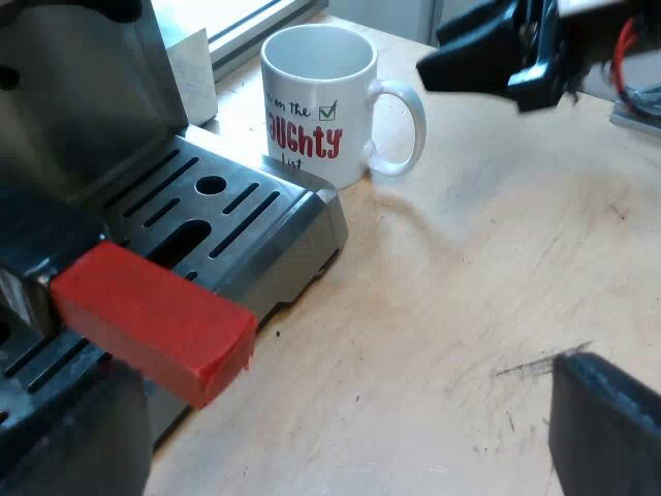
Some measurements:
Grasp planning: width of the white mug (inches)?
about 4.3 in
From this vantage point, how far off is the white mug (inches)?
about 16.4 in
